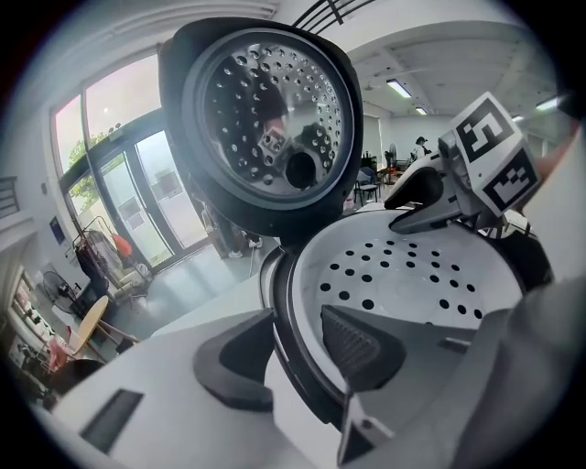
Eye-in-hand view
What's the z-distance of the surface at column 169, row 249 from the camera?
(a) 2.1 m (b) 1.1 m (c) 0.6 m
a
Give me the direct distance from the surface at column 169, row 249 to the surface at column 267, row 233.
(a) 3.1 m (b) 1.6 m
a
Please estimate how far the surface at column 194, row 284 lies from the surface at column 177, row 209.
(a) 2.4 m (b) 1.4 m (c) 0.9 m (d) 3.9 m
b
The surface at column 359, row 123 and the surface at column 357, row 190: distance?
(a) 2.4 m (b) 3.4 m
b
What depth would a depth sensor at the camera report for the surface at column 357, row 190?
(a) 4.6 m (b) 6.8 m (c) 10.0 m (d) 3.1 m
d
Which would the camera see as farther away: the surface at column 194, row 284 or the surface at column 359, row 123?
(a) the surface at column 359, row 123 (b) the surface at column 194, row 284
b
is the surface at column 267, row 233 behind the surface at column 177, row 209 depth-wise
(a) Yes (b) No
b
